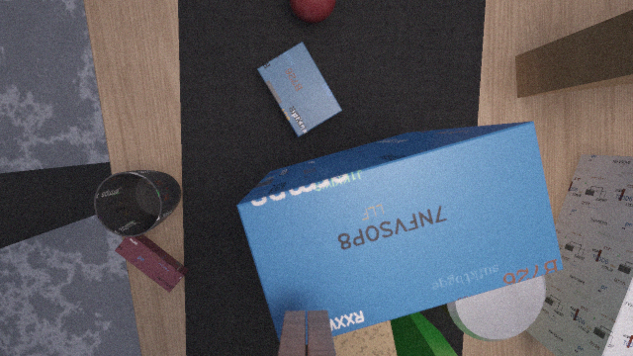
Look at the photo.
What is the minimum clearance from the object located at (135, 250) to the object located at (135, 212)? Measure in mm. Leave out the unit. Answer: 18
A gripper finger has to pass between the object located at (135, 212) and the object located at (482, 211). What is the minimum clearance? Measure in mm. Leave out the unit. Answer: 81
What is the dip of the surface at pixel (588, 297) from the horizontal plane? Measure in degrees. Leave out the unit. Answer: 90
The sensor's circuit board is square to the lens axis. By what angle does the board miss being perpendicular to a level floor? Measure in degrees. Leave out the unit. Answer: 83
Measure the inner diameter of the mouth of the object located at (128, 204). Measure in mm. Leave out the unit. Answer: 48
